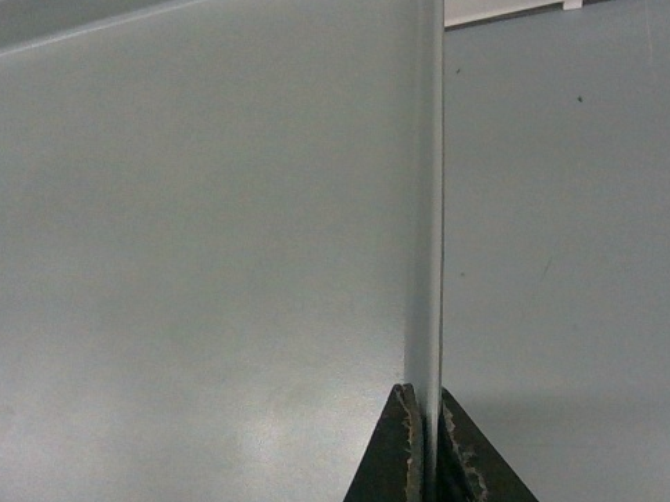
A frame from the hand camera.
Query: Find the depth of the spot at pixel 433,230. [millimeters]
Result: ~113mm
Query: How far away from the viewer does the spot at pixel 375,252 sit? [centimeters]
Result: ~12.2cm
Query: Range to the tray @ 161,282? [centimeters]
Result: ~14.0cm
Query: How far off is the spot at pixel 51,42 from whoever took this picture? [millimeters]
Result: ~210mm
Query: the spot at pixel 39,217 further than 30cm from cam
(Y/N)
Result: N
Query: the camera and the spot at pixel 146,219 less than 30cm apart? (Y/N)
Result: Y
